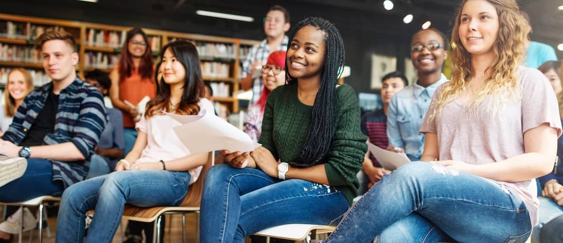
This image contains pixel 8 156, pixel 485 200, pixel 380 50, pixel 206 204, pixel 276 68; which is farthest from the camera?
pixel 380 50

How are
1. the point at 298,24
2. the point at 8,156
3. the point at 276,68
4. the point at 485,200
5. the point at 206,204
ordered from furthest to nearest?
the point at 276,68, the point at 8,156, the point at 298,24, the point at 206,204, the point at 485,200

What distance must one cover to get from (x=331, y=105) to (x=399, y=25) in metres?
2.87

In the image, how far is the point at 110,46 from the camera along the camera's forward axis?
7.21 meters

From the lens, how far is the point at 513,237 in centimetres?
138

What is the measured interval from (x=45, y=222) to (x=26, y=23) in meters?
4.62

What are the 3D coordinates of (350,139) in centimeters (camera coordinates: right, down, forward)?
(24, 6, 173)

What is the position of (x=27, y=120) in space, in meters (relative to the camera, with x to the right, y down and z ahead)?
(-1.35, -0.01, 2.63)

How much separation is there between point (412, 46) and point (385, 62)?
4193 millimetres

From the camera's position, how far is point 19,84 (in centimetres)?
393

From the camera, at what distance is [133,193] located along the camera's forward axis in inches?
79.1

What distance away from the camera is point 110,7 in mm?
8961

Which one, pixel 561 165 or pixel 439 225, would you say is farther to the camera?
pixel 561 165

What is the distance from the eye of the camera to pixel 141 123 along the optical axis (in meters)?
2.45

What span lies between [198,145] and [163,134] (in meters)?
0.79

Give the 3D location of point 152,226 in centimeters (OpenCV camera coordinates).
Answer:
(-75, 61, 287)

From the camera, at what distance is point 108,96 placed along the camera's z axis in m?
4.70

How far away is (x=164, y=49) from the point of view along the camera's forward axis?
2.51 m

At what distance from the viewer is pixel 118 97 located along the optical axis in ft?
12.3

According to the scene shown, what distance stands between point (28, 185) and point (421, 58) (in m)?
2.01

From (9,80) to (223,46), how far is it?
4.24 meters

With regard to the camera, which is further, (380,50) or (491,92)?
(380,50)
